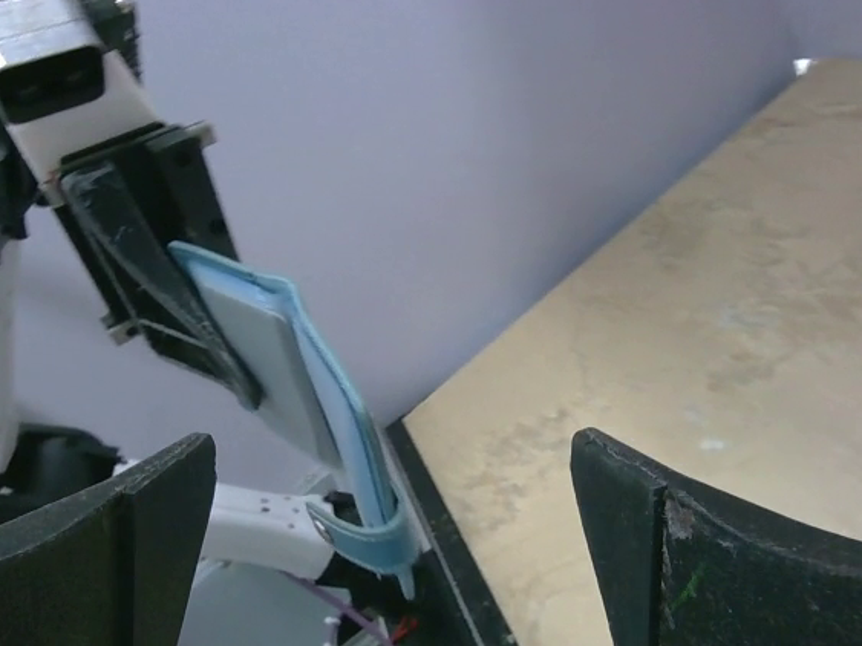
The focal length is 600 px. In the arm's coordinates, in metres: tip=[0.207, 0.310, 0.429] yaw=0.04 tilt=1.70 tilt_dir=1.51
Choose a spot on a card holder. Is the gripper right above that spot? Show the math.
Card holder: at (271, 360)
Where the gripper would land: below the picture
Error right in the picture ≈ -0.067 m
Error up in the picture ≈ 0.084 m
Picture right, in the arm's axes = (cos(yaw), sin(yaw)) = (cos(0.04), sin(0.04)) = (0.999, 0.040)
Picture up, in the arm's axes = (-sin(yaw), cos(yaw)) = (-0.040, 0.999)
Move = error right · picture right + error up · picture up = -0.067 · (0.999, 0.040) + 0.084 · (-0.040, 0.999) = (-0.070, 0.081) m
Target = tip + move = (0.207, 0.310) + (-0.070, 0.081) = (0.137, 0.391) m
Length of the move = √((-0.070)² + 0.081²) = 0.107 m
Lined up (within 0.02 m)? 0.107 ≥ 0.02, so no
